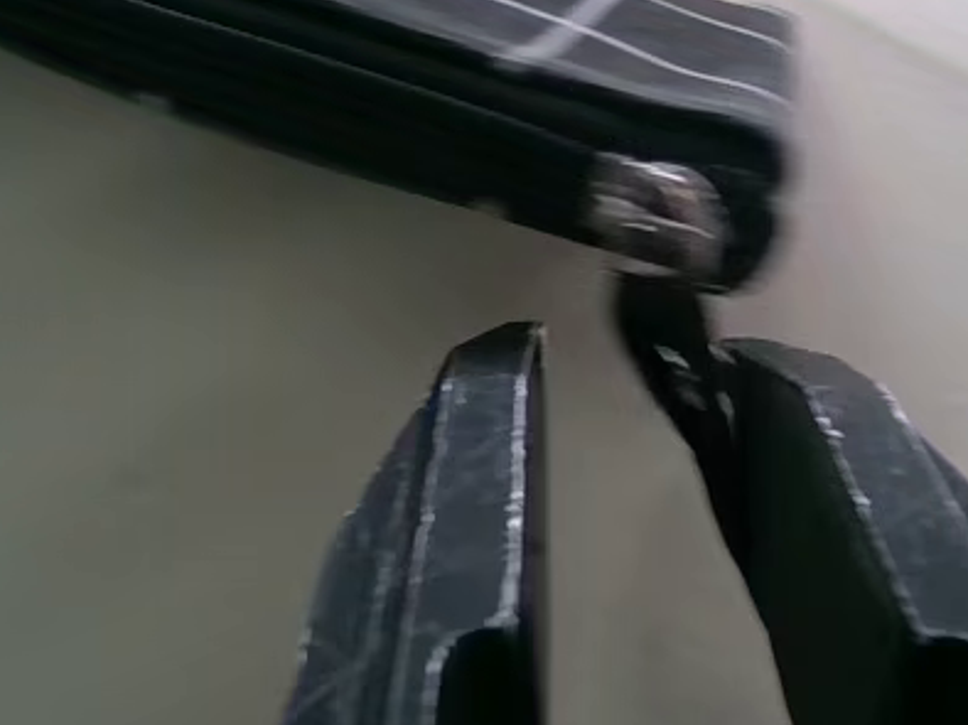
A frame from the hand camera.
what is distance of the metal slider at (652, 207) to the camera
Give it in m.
0.090 meters
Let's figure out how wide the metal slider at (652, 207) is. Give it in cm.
1.3 centimeters
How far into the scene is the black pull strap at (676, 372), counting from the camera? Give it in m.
0.095 meters
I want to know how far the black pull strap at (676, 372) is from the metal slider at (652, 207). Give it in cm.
1.7 centimeters
